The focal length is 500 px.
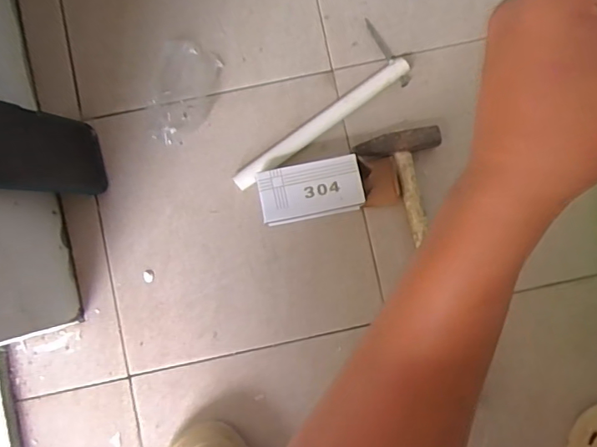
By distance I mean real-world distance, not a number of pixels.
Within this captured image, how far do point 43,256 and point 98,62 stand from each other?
234mm

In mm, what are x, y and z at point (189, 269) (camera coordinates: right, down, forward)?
(-124, 52, 566)

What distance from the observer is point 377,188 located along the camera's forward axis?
564 mm

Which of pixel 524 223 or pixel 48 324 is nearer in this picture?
pixel 524 223

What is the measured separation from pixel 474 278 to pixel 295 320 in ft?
1.170

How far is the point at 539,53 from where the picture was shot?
0.670 feet

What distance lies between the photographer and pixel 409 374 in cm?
25.0

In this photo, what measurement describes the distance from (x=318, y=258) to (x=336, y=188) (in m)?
0.092

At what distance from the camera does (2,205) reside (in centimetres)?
45.8

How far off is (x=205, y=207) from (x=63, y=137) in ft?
0.536

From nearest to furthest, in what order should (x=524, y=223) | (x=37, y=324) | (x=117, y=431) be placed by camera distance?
(x=524, y=223)
(x=37, y=324)
(x=117, y=431)

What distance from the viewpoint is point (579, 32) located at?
7.76 inches

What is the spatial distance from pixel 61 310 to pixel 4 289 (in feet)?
0.314

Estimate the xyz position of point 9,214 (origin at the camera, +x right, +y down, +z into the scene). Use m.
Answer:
(-0.266, -0.008, 0.464)

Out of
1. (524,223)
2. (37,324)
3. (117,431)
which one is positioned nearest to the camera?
(524,223)

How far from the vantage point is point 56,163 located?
1.669ft

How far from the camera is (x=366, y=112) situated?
0.577m

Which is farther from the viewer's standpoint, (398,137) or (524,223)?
(398,137)

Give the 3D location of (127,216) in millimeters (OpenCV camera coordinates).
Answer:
(-195, -8, 572)

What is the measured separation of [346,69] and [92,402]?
474 mm

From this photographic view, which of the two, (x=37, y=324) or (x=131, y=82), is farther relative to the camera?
(x=131, y=82)

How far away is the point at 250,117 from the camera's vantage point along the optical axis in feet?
1.892

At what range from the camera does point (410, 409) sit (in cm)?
25.1
